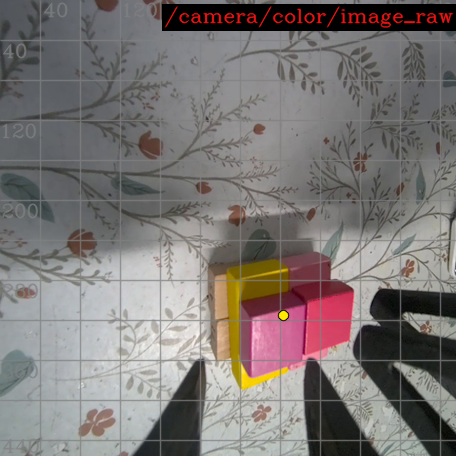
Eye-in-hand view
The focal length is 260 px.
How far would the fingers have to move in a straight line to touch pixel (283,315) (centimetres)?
Roughly 3.3 centimetres.
